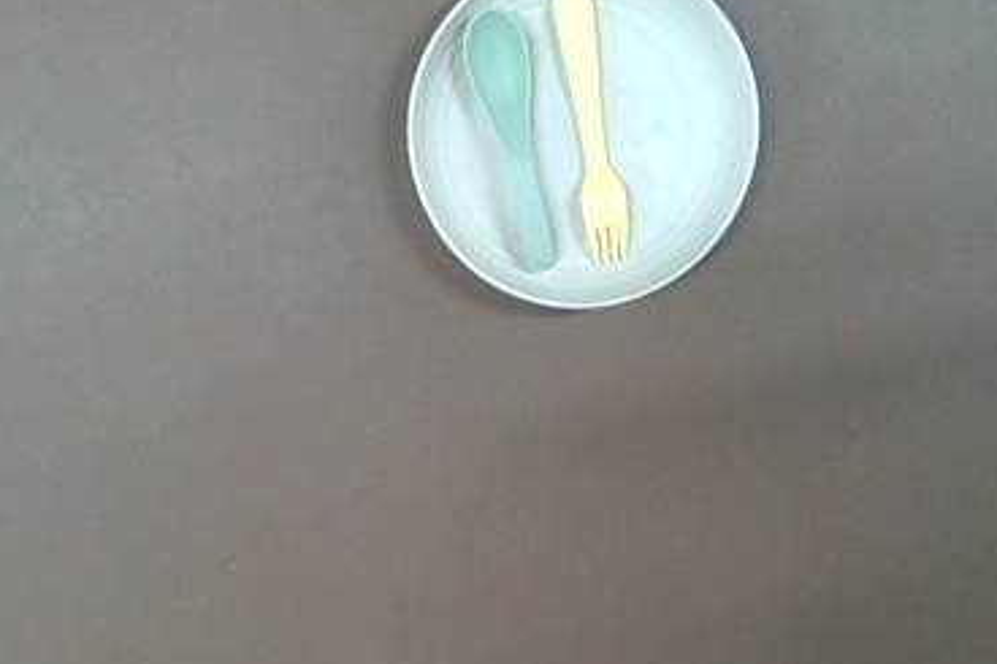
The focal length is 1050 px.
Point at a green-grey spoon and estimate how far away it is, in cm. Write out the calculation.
Location: (497, 47)
Edge pixels: (490, 11), (527, 268)
Apparent size = sqrt((527 - 490)^2 + (268 - 11)^2) = 260 px
True size: about 14.7 cm
Distance = focal length * true size / apparent size = 1050 * 14.7 / 260 = 59.4 cm
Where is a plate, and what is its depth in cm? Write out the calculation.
Location: (675, 69)
Edge pixels: (407, 127), (757, 127)
Apparent size = 757 - 407 = 350 px
True size: about 20.1 cm
Distance = focal length * true size / apparent size = 1050 * 20.1 / 350 = 60.3 cm
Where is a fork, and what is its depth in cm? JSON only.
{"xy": [605, 204], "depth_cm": 61.1}
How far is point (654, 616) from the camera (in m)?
0.672
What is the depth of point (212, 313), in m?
0.635
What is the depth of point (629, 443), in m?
0.651
